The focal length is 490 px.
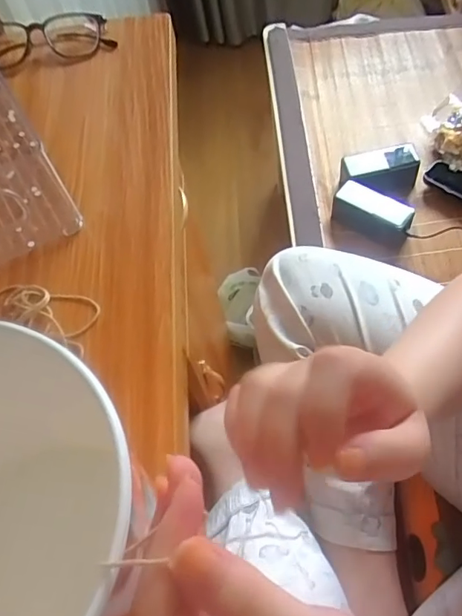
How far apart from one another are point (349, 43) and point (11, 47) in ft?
2.410

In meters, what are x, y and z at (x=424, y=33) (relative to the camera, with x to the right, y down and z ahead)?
(0.404, -0.559, 1.046)

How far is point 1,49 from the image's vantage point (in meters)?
0.571

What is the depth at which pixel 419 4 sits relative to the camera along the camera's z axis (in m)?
1.682

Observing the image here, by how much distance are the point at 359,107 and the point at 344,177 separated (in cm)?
18.4

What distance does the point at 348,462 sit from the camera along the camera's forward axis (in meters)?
0.191

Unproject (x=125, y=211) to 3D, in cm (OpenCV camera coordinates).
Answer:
(-8.6, -7.9, 44.1)

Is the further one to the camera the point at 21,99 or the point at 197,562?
the point at 21,99

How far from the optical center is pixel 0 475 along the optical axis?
295mm

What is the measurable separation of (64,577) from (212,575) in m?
0.186

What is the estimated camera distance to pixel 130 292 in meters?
0.388

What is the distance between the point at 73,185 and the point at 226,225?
112.2cm

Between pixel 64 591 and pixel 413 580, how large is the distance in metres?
0.417

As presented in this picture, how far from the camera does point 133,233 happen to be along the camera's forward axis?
42.4 cm

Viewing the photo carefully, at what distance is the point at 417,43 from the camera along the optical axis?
41.83 inches

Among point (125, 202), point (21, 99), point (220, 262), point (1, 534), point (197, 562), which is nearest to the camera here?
point (197, 562)

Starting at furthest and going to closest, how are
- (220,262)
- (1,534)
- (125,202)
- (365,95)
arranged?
(220,262)
(365,95)
(125,202)
(1,534)

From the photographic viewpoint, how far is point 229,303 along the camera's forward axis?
1.078m

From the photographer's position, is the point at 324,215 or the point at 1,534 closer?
the point at 1,534

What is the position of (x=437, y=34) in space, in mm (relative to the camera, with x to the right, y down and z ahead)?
(432, -560, 1047)

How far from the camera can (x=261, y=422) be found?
0.203m

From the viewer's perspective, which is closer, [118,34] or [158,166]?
[158,166]

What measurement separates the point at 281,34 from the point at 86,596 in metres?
1.121
